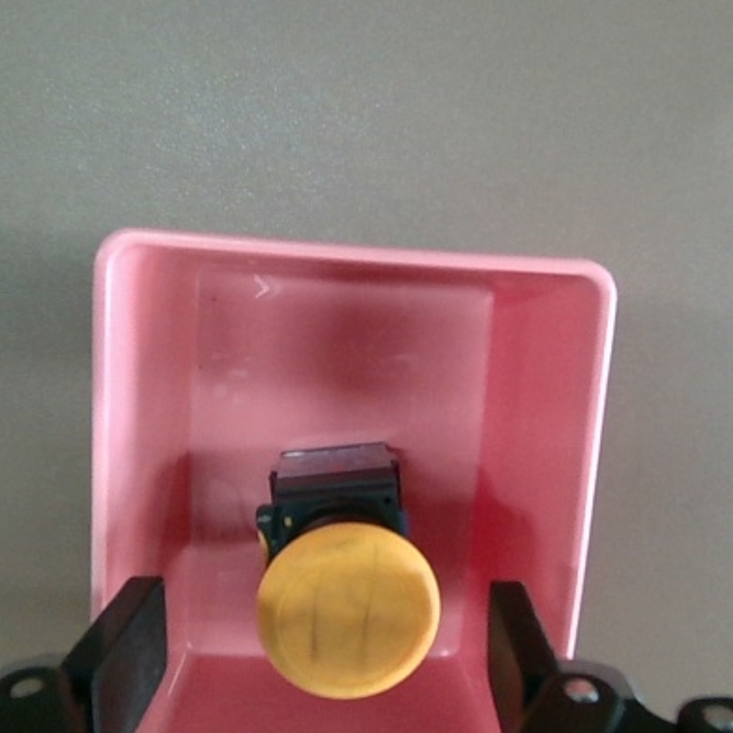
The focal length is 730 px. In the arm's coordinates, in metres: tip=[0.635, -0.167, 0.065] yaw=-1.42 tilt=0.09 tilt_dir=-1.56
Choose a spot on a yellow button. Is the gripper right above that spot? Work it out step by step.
Yellow button: at (348, 612)
Spot straight below the gripper: (333, 612)
Gap right in the image ≈ 0.003 m
Gap up in the image ≈ 0.007 m
Image right, in the arm's axes = (cos(yaw), sin(yaw)) = (cos(-1.42), sin(-1.42)) = (0.150, -0.989)
Image up, in the arm's axes = (-sin(yaw), cos(yaw)) = (0.989, 0.150)
Move = gap right × image right + gap up × image up = 0.003 × (0.150, -0.989) + 0.007 × (0.989, 0.150) = (0.007, -0.002) m
Goal = tip + move = (0.635, -0.167) + (0.007, -0.002) = (0.642, -0.169) m
Length of the move = √(0.007² + (-0.002)²) = 0.007 m
Lined up (within 0.02 m)? 0.007 < 0.02, so yes
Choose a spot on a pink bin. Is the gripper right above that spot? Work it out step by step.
Pink bin: at (240, 350)
Spot straight below the gripper: (333, 612)
Gap right in the image ≈ -0.024 m
Gap up in the image ≈ 0.052 m
Image right, in the arm's axes = (cos(yaw), sin(yaw)) = (cos(-1.42), sin(-1.42)) = (0.150, -0.989)
Image up, in the arm's axes = (-sin(yaw), cos(yaw)) = (0.989, 0.150)
Move = gap right × image right + gap up × image up = -0.024 × (0.150, -0.989) + 0.052 × (0.989, 0.150) = (0.048, 0.032) m
Goal = tip + move = (0.635, -0.167) + (0.048, 0.032) = (0.683, -0.135) m
Length of the move = √(0.048² + 0.032²) = 0.058 m
Lined up (within 0.02 m)? 0.058 ≥ 0.02, so no
